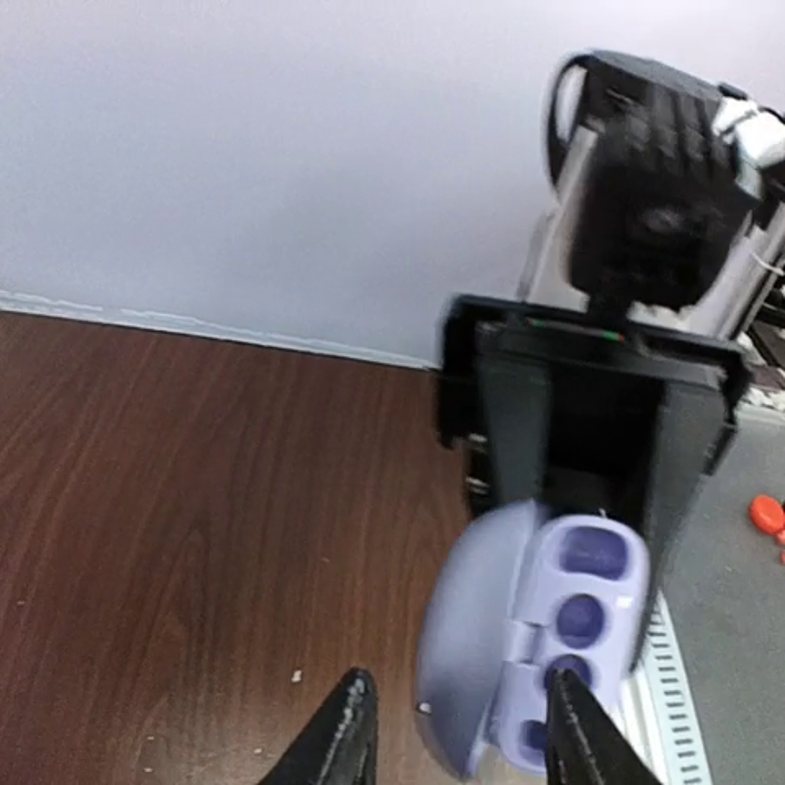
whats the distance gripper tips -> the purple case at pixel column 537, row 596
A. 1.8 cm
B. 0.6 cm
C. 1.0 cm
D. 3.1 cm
D
